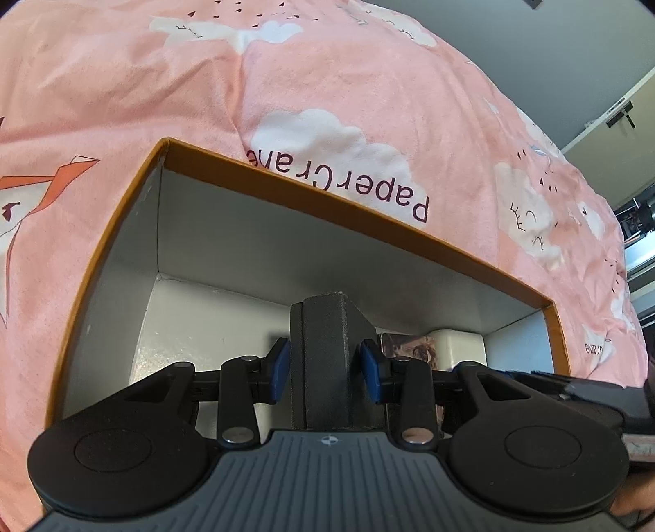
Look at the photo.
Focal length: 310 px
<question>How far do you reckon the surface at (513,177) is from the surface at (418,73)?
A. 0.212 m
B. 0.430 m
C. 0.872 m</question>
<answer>A</answer>
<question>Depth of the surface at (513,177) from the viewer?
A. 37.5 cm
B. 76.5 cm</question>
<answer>A</answer>
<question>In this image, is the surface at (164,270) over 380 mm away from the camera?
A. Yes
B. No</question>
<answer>B</answer>
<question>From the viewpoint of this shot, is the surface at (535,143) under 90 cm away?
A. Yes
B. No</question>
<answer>A</answer>
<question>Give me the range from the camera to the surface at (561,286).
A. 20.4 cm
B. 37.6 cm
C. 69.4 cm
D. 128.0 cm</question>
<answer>B</answer>
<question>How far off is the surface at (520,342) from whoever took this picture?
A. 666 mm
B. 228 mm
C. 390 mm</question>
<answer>B</answer>
